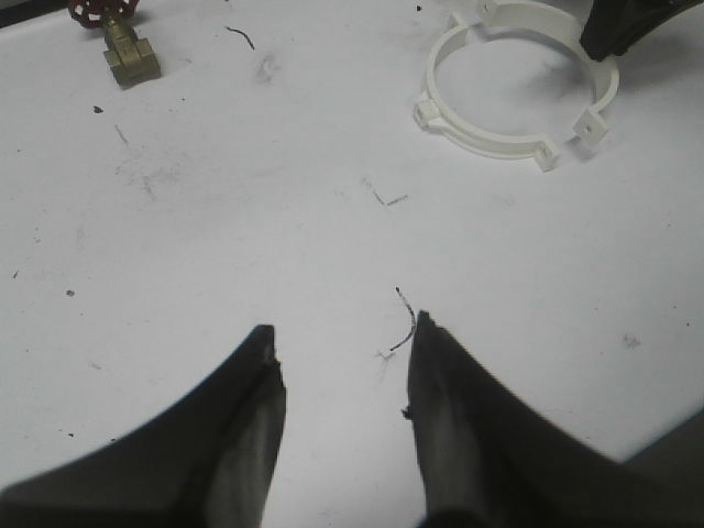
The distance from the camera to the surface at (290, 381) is 32cm.
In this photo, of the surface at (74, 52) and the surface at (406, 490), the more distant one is the surface at (74, 52).
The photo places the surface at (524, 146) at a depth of 38cm.
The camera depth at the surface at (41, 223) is 36cm.
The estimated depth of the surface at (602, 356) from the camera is 33cm.
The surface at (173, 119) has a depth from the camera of 40cm.
